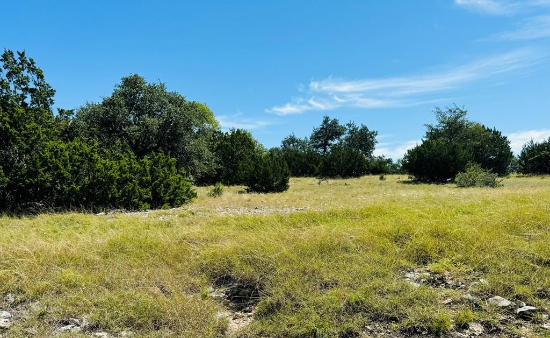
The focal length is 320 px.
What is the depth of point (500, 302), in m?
2.85
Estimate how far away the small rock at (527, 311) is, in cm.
272.3
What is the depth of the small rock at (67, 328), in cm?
281.4
